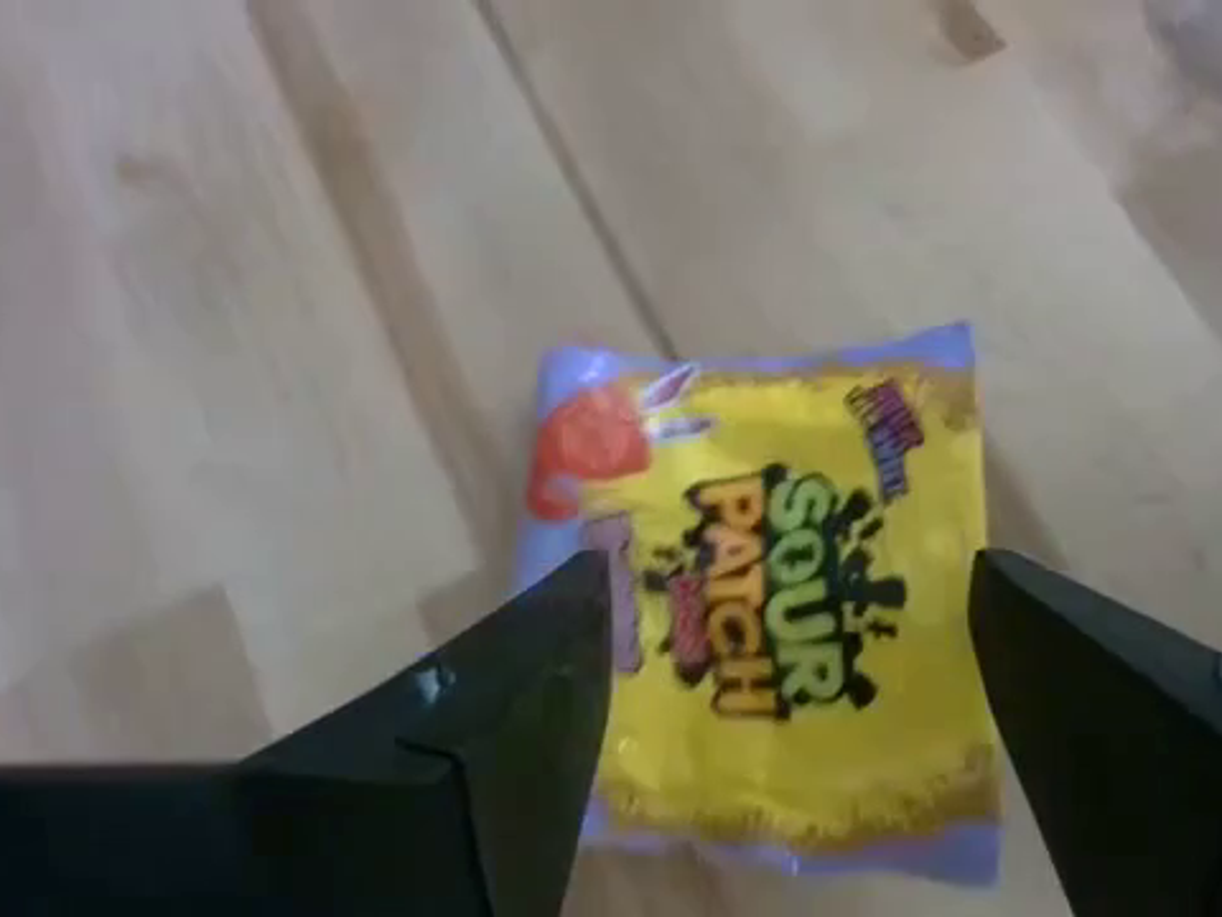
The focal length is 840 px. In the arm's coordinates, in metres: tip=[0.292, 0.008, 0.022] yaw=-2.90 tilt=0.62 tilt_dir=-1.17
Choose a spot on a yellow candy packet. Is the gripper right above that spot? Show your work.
Yellow candy packet: at (780, 612)
Where the gripper would land: (820, 601)
Offset right in the image ≈ -0.005 m
Offset up in the image ≈ -0.001 m
Image right, in the arm's axes = (cos(yaw), sin(yaw)) = (cos(-2.90), sin(-2.90)) = (-0.971, -0.239)
Image up, in the arm's axes = (-sin(yaw), cos(yaw)) = (0.239, -0.971)
Move = offset right · image right + offset up · image up = -0.005 · (-0.971, -0.239) + (-0.001) · (0.239, -0.971) = (0.005, 0.002) m
Target = tip + move = (0.292, 0.008) + (0.005, 0.002) = (0.297, 0.010) m
Length of the move = √(0.005² + 0.002²) = 0.005 m
Lined up (within 0.02 m)? 0.005 < 0.02, so yes
